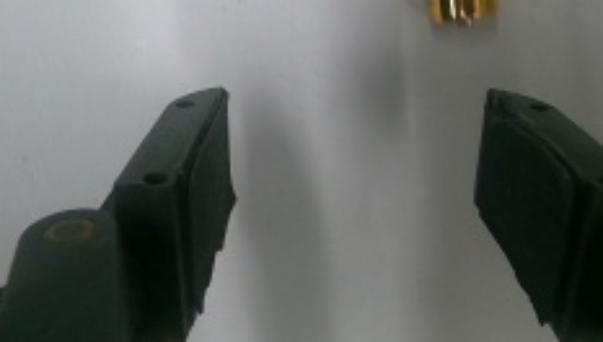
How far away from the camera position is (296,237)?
0.437ft

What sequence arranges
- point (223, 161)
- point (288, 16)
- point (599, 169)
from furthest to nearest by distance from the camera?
point (288, 16)
point (223, 161)
point (599, 169)

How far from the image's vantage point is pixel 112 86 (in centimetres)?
12.0

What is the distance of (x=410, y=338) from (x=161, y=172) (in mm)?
91

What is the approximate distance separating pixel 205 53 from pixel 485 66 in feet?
0.203

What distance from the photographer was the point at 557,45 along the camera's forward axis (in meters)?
0.124

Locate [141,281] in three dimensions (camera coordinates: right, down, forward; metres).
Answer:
(-0.021, 0.015, 0.077)

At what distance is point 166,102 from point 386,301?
2.78 inches

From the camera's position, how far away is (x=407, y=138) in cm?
12.8

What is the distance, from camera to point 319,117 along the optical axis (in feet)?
0.410

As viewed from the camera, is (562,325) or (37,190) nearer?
(562,325)

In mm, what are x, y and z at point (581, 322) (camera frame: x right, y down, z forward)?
(33, 18, 68)

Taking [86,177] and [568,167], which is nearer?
[568,167]

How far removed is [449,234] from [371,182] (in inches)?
0.92

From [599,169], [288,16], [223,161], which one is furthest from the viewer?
[288,16]

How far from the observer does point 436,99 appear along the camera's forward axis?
12.5 cm

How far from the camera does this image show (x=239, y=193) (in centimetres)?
12.9

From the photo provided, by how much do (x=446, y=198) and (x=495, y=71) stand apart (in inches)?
1.23

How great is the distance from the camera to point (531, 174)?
77mm

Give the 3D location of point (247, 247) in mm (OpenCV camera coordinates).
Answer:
(-13, 17, 133)

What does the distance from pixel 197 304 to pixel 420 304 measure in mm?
74

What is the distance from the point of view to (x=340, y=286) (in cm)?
13.8

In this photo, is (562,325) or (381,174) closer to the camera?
(562,325)
